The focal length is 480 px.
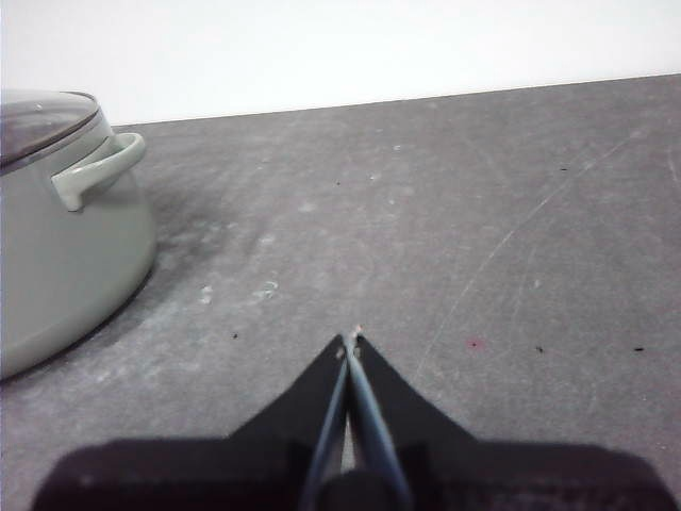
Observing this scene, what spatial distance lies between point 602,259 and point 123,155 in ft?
1.082

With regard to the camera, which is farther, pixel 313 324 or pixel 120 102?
pixel 120 102

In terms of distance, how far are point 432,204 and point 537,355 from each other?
0.199 m

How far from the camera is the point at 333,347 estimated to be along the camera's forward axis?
0.384ft

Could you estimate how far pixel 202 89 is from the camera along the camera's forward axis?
0.790 metres

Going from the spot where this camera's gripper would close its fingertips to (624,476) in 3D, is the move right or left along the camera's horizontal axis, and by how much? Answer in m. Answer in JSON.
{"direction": "right", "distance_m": 0.031}

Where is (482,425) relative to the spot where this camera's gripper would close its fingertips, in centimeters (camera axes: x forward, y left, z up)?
(11.1, -6.8, -6.1)

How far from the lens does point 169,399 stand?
289 millimetres

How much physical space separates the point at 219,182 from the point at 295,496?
53.6 cm

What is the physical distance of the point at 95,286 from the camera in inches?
12.72

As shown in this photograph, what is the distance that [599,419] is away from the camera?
0.781ft

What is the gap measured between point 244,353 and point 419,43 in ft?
1.832

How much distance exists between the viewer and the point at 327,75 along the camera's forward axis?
0.744m

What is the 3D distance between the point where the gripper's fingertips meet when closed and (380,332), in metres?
0.181

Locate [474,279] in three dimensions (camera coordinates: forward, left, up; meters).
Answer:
(0.344, -0.090, -0.018)

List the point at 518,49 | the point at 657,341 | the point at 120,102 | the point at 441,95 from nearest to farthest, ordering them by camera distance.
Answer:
1. the point at 657,341
2. the point at 518,49
3. the point at 441,95
4. the point at 120,102

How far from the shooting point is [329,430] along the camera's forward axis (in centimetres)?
9.2

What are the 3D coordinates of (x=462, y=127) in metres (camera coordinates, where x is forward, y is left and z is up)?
(0.600, -0.141, 0.158)

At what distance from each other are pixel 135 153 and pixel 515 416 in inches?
10.87

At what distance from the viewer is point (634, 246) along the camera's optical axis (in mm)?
348

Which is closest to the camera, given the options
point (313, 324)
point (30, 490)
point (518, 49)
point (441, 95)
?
point (30, 490)

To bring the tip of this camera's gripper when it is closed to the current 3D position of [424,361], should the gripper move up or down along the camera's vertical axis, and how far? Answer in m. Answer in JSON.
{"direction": "down", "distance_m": 0.038}

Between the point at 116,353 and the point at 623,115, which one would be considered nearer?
the point at 116,353

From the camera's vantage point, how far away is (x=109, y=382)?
308mm

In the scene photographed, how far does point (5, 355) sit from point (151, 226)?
0.143m

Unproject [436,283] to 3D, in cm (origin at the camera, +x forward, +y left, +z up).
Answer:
(34.5, -6.3, -2.2)

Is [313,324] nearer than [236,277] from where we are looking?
Yes
